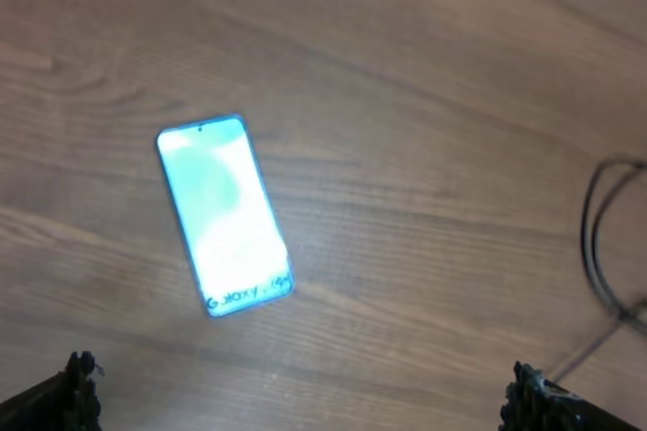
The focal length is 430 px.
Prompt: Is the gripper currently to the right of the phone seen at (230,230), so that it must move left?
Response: yes

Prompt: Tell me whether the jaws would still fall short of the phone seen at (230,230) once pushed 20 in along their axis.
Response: no

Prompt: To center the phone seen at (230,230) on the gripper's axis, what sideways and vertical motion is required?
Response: left 2.5 in, then down 3.0 in

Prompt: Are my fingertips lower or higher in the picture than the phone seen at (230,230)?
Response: lower

